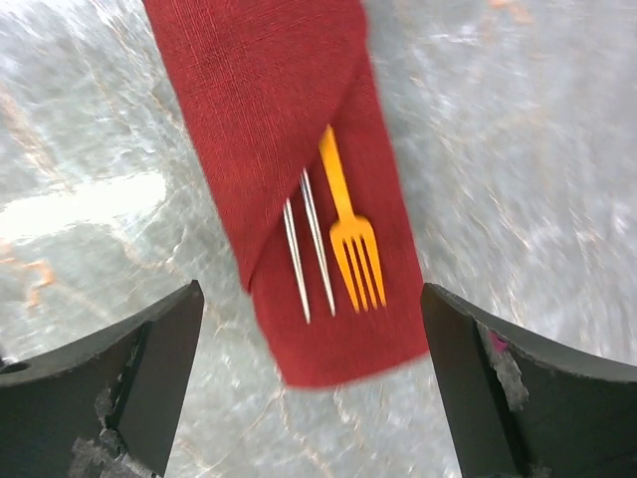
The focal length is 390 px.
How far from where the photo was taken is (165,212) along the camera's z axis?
202 mm

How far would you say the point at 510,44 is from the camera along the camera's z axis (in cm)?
20.8

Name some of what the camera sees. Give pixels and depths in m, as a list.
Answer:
- utensils (351, 232): 0.198 m

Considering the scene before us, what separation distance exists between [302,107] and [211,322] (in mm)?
138

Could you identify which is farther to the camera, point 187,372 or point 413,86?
point 413,86

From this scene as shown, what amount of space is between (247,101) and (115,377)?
12.1 centimetres

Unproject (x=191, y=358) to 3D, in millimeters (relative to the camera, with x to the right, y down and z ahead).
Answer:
(-43, 41, 133)

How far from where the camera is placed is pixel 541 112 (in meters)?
0.228

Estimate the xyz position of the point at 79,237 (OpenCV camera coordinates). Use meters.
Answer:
(-0.122, -0.001, 0.197)

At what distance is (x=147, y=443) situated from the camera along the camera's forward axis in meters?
0.100

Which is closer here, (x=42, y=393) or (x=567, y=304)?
(x=42, y=393)

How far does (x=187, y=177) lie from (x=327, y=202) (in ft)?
0.239

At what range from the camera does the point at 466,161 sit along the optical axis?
0.754ft

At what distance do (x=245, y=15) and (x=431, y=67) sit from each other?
0.102 metres

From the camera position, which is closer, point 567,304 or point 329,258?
point 329,258

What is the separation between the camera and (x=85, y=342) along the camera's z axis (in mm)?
92

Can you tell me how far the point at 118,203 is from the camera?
19.5 cm

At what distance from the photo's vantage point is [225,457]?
0.916 feet
